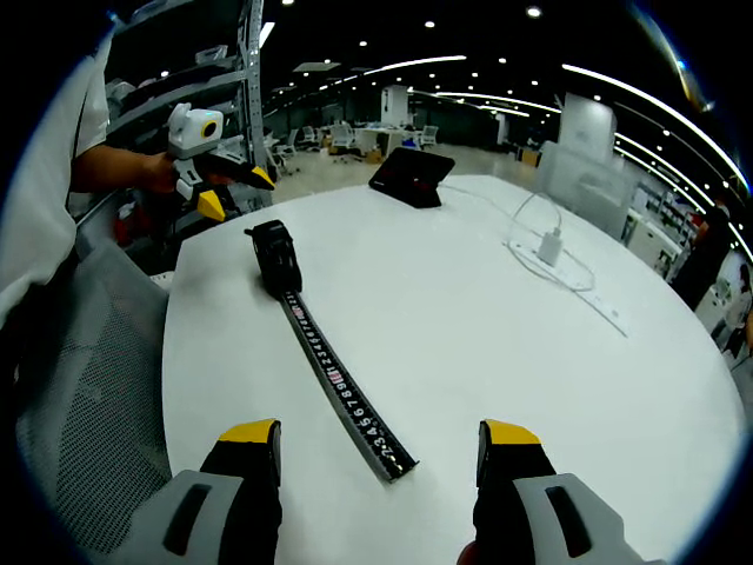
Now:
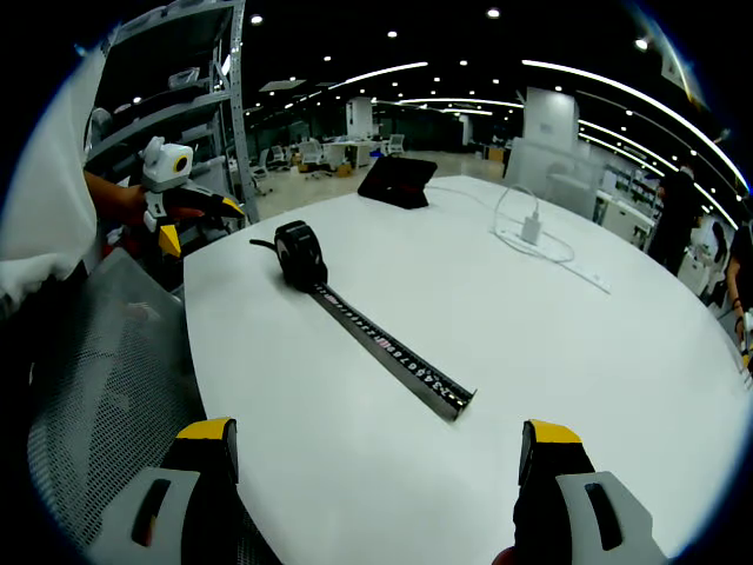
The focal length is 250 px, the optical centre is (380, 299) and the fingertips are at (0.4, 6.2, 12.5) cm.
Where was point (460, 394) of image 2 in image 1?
[403, 459]
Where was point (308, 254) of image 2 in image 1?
[277, 261]
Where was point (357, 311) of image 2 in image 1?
[320, 331]
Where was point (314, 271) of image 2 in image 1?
[287, 277]
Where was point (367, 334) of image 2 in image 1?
[321, 363]
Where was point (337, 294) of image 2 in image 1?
[305, 307]
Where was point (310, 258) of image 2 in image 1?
[279, 265]
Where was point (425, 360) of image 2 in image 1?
[374, 409]
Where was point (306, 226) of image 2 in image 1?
[283, 227]
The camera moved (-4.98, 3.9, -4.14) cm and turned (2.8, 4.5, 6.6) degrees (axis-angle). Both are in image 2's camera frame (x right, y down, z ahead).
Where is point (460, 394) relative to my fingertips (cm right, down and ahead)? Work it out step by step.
In image 1: (403, 459)
Lens distortion: too large to triangulate
Estimated depth ≈ 18.9 cm
Right of the camera ≈ 6.7 cm
Down from the camera ≈ 7.9 cm
Offset = (right, down, depth) - fingertips = (6.7, 7.9, 18.9) - (0.4, 6.2, 12.5) = (6.3, 1.7, 6.4) cm
Between the fingers? no
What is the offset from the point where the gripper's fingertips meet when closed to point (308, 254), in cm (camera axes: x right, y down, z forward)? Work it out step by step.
In image 1: (277, 261)
Lens distortion: small
With the camera's turn undone = (277, 261) rotated by (-2.8, -4.5, -6.6) degrees = (251, 286)
Parallax in x = 251 - 308 = -57 px
Pixels from centre = 251 - 380 = -129 px
Depth = (focal length × move right - pixels from centre × move ahead) / parallax = (250 × (-4.98) - (-129) × (-4.14)) / (-57) = (-1245 - 534.06) / (-57) = -1779.06 / (-57) = 31.2 cm
Right of the camera ≈ -9.2 cm
Down from the camera ≈ -5.8 cm
Offset = (right, down, depth) - fingertips = (-9.2, -5.8, 31.2) - (0.4, 6.2, 12.5) = (-9.6, -12.0, 18.7) cm
Between the fingers? no
